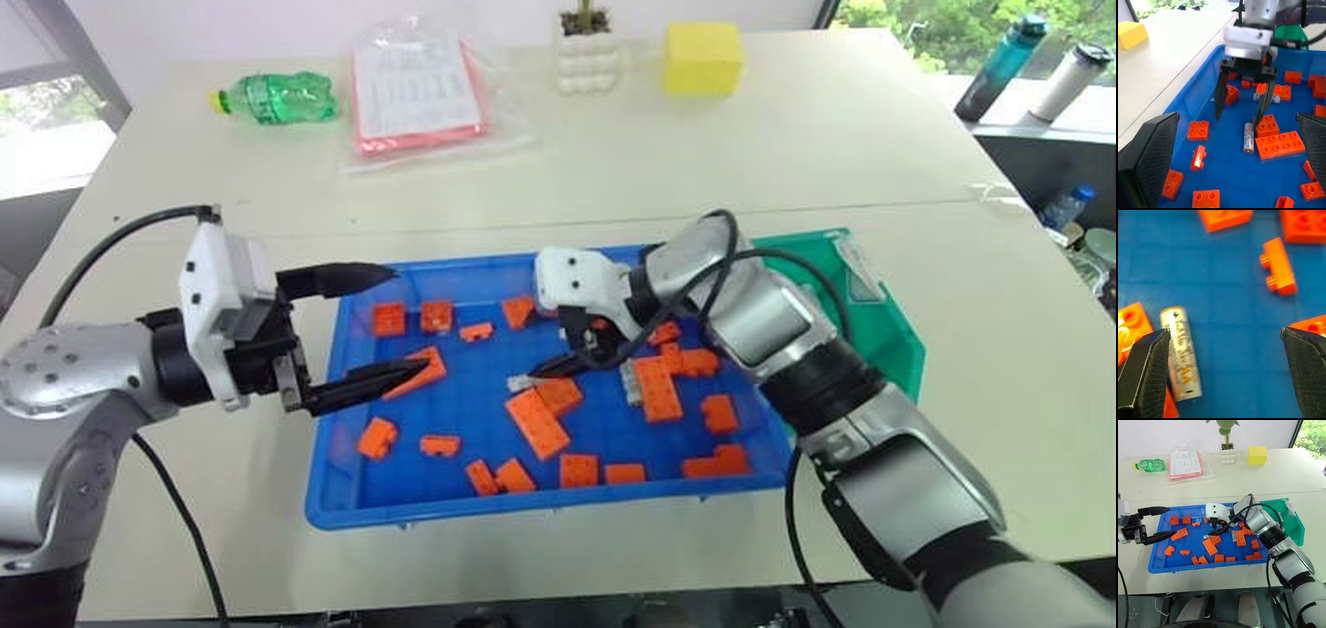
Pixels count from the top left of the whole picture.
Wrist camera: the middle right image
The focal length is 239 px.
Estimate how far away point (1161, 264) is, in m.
0.154
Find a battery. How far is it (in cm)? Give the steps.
Location: (1180, 353)
Endpoints: (1172, 307), (1189, 399)
Size in the image = sqrt((1189 - 1172)^2 + (399 - 307)^2) = 94 px
Actual size ≈ 5.0 cm
Distance = focal length * actual size / size in the image = 239 * 5.0 / 94 = 12.7 cm
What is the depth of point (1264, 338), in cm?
14.1
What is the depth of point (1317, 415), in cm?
7.5
